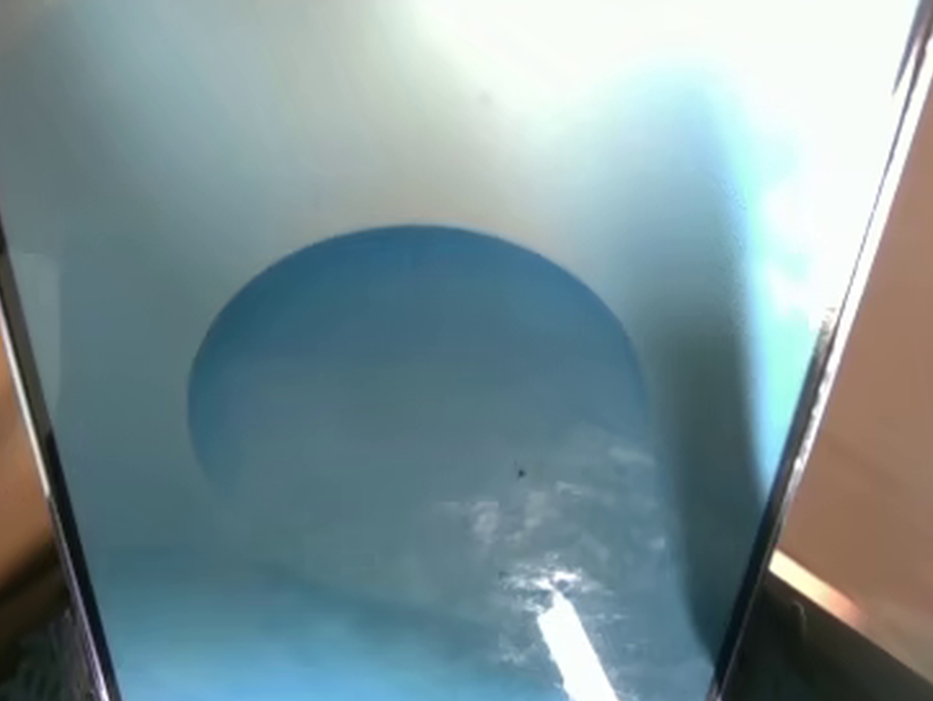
[request] How far is it from the fingertips to the phone located at 435,120?
[reply] 2.3 inches
